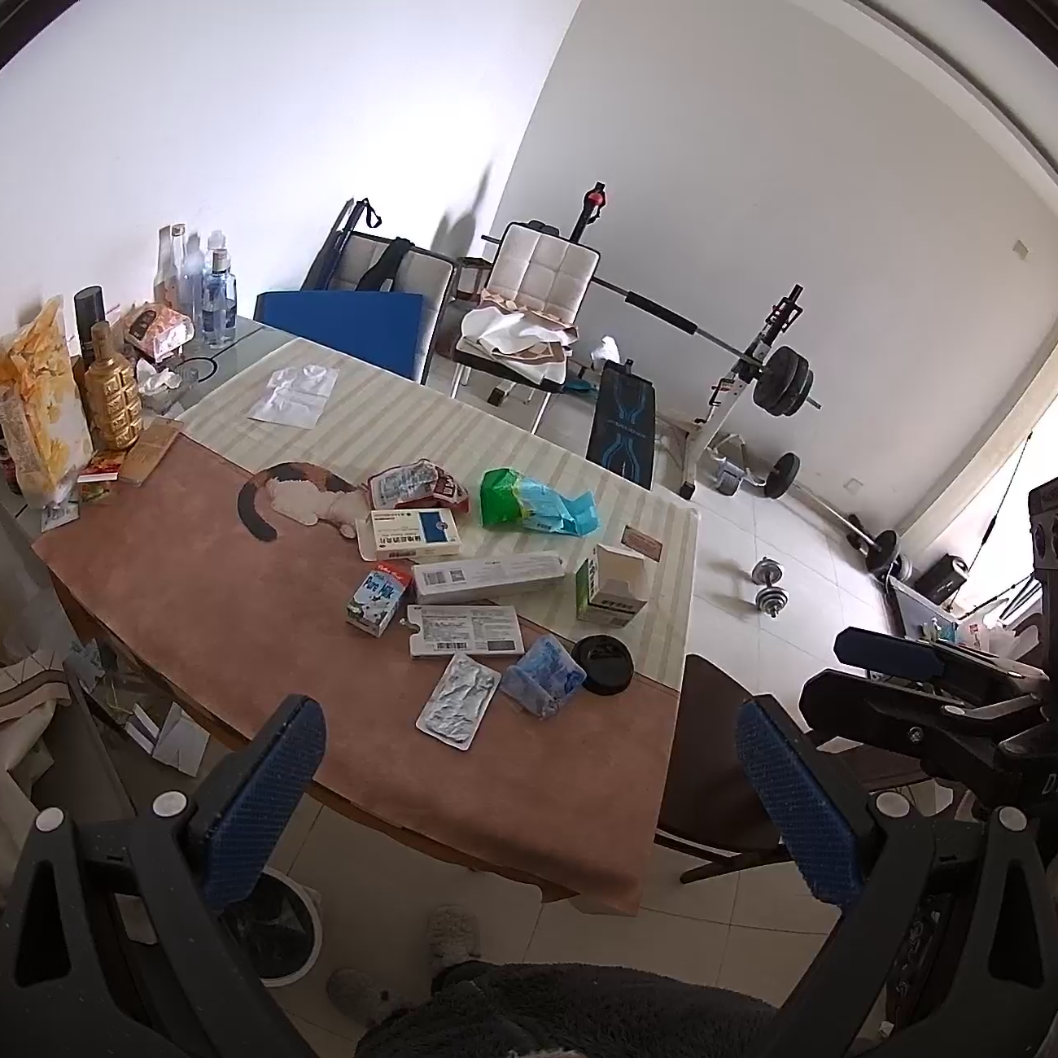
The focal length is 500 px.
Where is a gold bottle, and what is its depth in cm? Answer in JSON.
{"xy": [119, 431], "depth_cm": 55.8}
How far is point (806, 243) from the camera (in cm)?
169.0
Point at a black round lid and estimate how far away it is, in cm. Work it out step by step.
Location: (607, 662)
Endpoints: (593, 635), (616, 694)
Size in the image = sqrt((616 - 593)**2 + (694 - 635)**2) = 63 px
Physical size ~ 8.3 cm
Depth = focal length * physical size / size in the image = 500 * 8.3 / 63 = 65.9 cm
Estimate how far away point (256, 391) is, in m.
0.766
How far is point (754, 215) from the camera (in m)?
1.693
